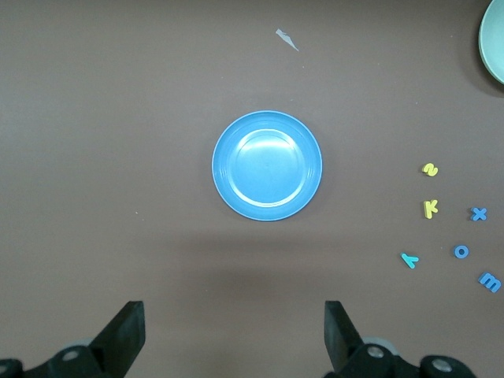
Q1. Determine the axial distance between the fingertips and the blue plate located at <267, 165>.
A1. 16.0 in

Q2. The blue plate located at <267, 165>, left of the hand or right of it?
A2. Right

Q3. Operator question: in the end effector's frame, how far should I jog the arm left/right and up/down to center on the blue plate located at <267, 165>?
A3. 1.3 in right and 3.0 in up

